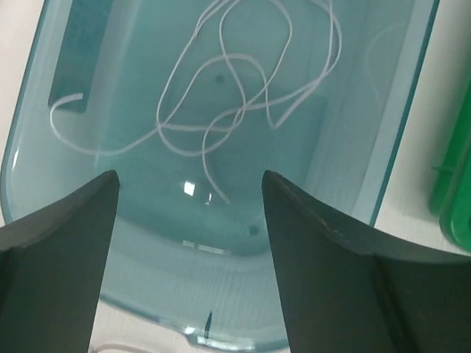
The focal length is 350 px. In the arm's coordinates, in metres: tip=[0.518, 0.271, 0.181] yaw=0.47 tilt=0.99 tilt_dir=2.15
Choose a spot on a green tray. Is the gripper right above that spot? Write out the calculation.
Green tray: pixel (452, 201)
Where the gripper would land: (222, 179)
Gap right in the image ≈ 0.155 m
Gap up in the image ≈ -0.016 m
Image right, in the arm's axes = (cos(yaw), sin(yaw)) = (cos(0.47), sin(0.47)) = (0.892, 0.453)
Image up, in the arm's axes = (-sin(yaw), cos(yaw)) = (-0.453, 0.892)
Move = gap right · image right + gap up · image up = 0.155 · (0.892, 0.453) + (-0.016) · (-0.453, 0.892) = (0.146, 0.056) m
New position = tip + move = (0.518, 0.271) + (0.146, 0.056) = (0.664, 0.327) m
Distance to move = √(0.146² + 0.056²) = 0.156 m
Lined up (within 0.02 m)? 0.156 ≥ 0.02, so no
